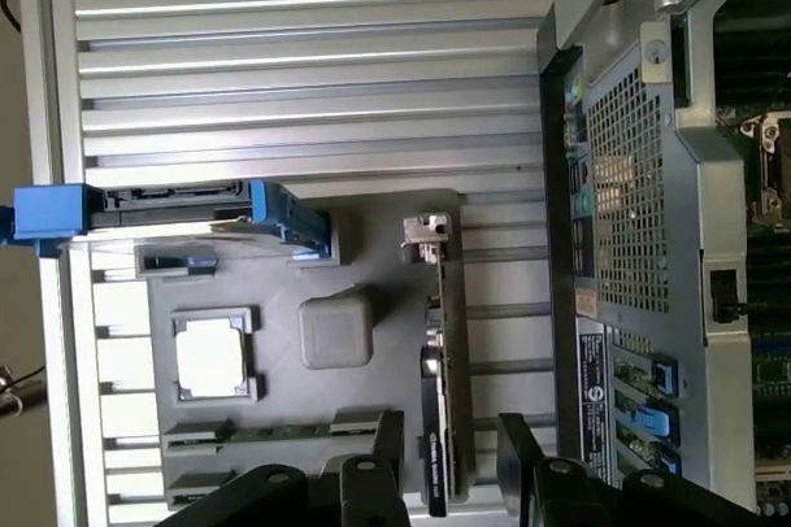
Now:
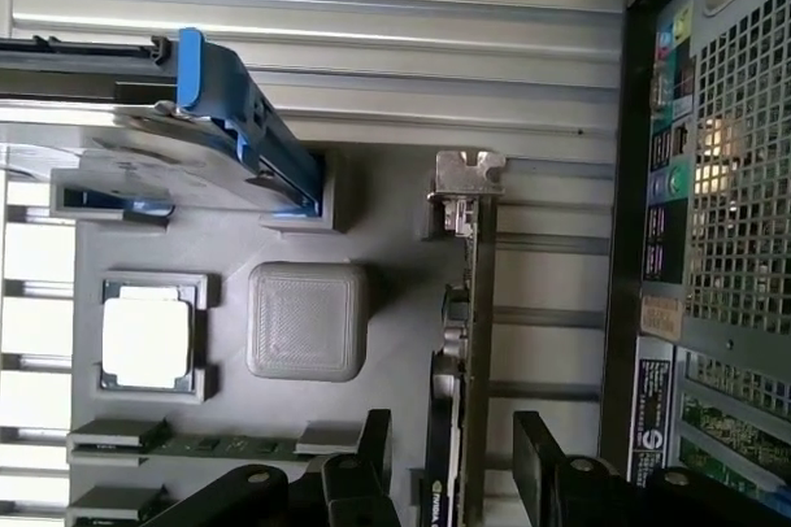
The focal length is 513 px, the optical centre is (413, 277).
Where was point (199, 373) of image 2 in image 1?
[252, 381]
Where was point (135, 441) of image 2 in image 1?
[212, 435]
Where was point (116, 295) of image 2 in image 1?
[184, 329]
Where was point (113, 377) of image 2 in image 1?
[188, 390]
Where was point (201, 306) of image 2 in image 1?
[248, 331]
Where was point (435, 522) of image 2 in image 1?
[434, 462]
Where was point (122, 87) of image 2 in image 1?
[218, 211]
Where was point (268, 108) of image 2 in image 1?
[294, 201]
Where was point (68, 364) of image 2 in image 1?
[151, 385]
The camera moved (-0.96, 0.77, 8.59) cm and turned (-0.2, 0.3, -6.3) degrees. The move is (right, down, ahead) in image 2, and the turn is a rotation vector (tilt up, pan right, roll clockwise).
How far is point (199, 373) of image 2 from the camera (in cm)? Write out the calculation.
Same point in image 1: (252, 381)
Lens distortion: small
Corrected for the turn = (252, 381) rotated by (0.2, -0.3, 6.3) degrees = (239, 361)
Parallax in x = 239 - 199 = 40 px
Pixels from centre = 239 - 413 = -174 px
Depth = (focal length * move right - pixels from centre * move ahead) / parallax = (513 * (-0.96) - (-174) * 8.59) / 40 = (-492.48 - (-1494.66)) / 40 = 1002.18 / 40 = 25.1 cm
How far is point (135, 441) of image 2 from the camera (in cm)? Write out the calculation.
Same point in image 1: (212, 435)
Lens distortion: small
Corrected for the turn = (212, 435) rotated by (0.2, -0.3, 6.3) degrees = (193, 410)
Parallax in x = 193 - 135 = 58 px
Pixels from centre = 193 - 413 = -220 px
Depth = (focal length * move right - pixels from centre * move ahead) / parallax = (513 * (-0.96) - (-220) * 8.59) / 58 = (-492.48 - (-1889.8)) / 58 = 1397.32 / 58 = 24.1 cm
